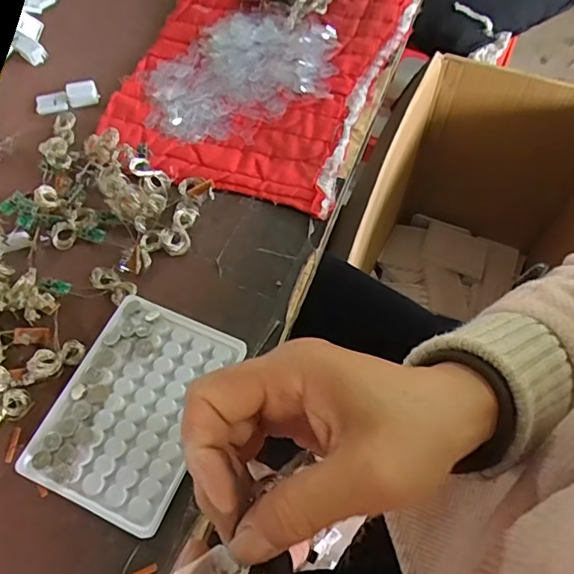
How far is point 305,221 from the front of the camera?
0.419 m

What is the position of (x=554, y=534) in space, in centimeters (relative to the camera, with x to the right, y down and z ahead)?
(10.2, 9.4, 19.9)

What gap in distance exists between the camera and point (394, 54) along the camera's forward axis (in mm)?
510

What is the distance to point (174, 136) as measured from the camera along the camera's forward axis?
453 mm

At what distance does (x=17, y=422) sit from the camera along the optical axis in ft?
1.126

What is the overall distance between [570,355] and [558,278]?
66 millimetres

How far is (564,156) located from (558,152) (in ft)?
0.040

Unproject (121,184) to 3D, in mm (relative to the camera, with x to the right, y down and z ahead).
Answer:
(-127, -79, 404)

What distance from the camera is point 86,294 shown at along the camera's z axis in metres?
0.380

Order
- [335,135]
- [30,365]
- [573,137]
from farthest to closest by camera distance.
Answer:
[573,137] → [335,135] → [30,365]

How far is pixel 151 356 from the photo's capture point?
0.351m

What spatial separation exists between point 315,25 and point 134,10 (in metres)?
0.198

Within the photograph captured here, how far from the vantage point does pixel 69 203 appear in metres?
0.416

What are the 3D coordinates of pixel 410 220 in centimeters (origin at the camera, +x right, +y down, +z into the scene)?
(28.2, -15.3, 119.8)

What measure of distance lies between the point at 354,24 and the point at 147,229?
0.989 ft

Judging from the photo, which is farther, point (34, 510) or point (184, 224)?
point (184, 224)

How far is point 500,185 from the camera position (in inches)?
41.01

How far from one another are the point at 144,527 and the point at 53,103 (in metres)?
0.378

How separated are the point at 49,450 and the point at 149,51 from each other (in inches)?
14.84

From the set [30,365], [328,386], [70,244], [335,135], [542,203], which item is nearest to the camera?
[328,386]

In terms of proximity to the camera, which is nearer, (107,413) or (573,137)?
(107,413)

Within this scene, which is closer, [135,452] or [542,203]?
[135,452]

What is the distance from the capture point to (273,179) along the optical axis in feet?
1.413
